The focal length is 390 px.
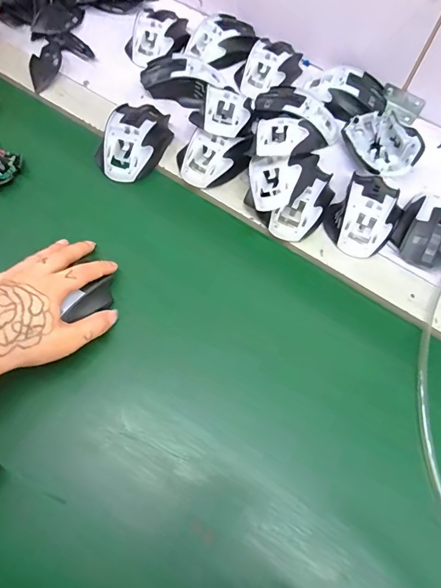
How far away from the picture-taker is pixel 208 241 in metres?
0.438

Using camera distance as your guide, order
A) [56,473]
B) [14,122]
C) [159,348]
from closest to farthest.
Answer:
[56,473], [159,348], [14,122]

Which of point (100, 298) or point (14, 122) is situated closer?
point (100, 298)

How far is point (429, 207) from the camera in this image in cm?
42.8

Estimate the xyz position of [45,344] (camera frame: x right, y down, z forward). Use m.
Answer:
(-0.149, 0.043, 0.332)

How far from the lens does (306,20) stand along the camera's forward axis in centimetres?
60.5

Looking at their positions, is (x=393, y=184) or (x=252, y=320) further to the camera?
(x=393, y=184)

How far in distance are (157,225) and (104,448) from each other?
0.778ft

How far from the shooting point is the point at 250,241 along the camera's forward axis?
0.446 meters

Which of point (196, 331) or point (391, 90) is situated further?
point (391, 90)

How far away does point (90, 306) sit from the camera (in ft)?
1.247

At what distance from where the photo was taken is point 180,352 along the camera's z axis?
1.398ft

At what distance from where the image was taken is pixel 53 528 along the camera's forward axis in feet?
1.097

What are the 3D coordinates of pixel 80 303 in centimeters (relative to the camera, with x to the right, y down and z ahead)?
(-13.4, 0.9, 37.2)

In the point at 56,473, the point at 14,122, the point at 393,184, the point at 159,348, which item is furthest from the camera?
the point at 14,122

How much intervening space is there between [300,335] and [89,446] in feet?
0.806

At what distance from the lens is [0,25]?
581mm

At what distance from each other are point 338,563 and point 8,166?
1.732ft

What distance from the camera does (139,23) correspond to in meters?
0.553

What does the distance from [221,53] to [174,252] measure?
32.5 centimetres

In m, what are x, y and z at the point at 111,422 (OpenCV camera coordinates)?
(-0.110, 0.130, 0.388)

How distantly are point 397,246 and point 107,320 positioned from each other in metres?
0.325
